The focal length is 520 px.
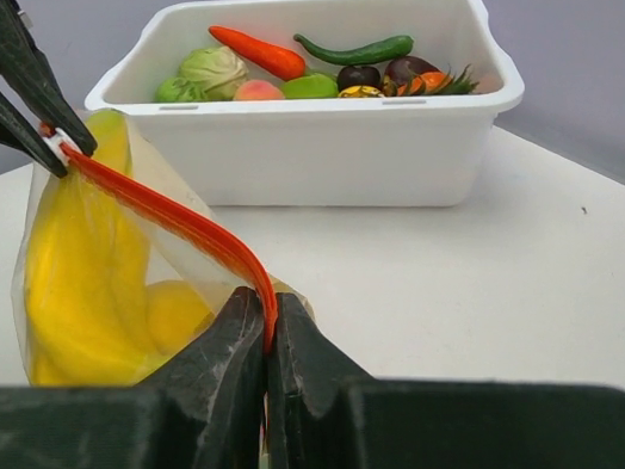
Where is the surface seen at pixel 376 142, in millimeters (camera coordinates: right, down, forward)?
(60, -88, 499)

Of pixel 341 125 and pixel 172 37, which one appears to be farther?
pixel 172 37

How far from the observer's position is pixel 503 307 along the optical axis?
0.471 m

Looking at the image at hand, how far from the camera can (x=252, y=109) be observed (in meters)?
0.470

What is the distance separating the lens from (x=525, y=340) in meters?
0.444

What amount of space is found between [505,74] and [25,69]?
1.380 ft

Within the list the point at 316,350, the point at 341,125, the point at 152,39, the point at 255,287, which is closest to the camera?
the point at 316,350

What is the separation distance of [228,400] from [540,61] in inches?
28.02

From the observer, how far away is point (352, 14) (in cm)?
69.6

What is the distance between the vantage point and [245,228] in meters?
0.566

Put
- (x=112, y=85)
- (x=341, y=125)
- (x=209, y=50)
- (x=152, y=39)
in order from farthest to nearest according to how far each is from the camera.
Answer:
(x=209, y=50), (x=152, y=39), (x=112, y=85), (x=341, y=125)

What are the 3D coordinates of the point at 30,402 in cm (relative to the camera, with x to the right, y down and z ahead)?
(-1.9, 1.1, 3.2)

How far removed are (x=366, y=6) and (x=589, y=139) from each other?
326 millimetres

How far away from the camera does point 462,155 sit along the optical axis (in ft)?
1.675

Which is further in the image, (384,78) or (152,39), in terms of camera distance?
(384,78)

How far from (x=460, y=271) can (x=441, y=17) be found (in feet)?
1.195

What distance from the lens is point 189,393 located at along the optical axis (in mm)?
75

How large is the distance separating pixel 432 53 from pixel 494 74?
0.709 feet

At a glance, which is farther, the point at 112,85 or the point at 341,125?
the point at 112,85

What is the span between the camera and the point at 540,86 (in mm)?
686

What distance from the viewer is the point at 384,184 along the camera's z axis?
54.6cm

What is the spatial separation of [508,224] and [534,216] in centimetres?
3.3

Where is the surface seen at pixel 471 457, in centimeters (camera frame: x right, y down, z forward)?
(1.0, 1.4, 3.2)
